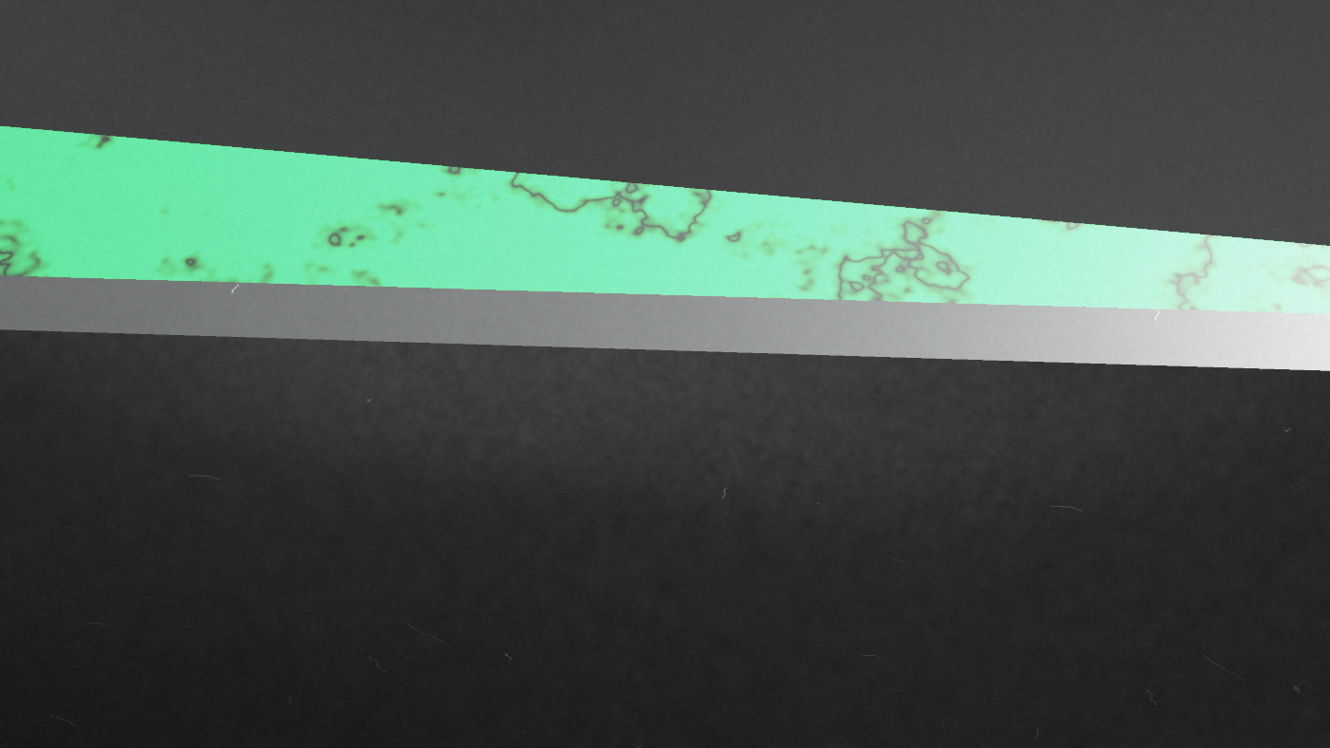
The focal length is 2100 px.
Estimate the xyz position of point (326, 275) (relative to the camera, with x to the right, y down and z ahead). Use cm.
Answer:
(-6.3, -1.8, 38.8)

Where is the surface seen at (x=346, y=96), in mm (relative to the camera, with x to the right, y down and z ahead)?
(-240, -210, 1584)

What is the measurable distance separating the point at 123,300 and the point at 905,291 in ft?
0.618

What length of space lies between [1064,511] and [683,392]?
0.148 feet

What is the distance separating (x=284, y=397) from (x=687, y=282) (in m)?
0.167

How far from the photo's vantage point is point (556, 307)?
21.8 centimetres

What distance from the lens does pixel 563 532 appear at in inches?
9.44

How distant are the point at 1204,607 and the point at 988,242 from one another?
0.154 m

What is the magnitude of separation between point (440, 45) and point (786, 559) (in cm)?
141.7

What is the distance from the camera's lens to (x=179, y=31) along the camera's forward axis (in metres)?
1.639

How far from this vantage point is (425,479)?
0.767 feet

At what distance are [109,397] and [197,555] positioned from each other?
0.029m

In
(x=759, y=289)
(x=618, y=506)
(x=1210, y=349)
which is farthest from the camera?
(x=759, y=289)

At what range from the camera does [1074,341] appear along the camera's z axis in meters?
0.213

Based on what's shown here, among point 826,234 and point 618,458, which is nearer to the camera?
point 618,458

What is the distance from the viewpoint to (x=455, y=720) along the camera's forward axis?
273mm

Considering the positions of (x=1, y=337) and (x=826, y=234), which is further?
(x=826, y=234)

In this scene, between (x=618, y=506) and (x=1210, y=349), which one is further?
(x=618, y=506)

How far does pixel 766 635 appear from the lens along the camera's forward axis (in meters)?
0.253

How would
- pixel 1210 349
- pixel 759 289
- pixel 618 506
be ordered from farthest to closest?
pixel 759 289 > pixel 618 506 > pixel 1210 349

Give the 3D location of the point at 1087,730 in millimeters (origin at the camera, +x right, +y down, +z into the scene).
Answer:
(53, 45, 264)

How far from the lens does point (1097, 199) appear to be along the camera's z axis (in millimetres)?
1485

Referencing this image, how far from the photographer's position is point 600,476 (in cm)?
23.1
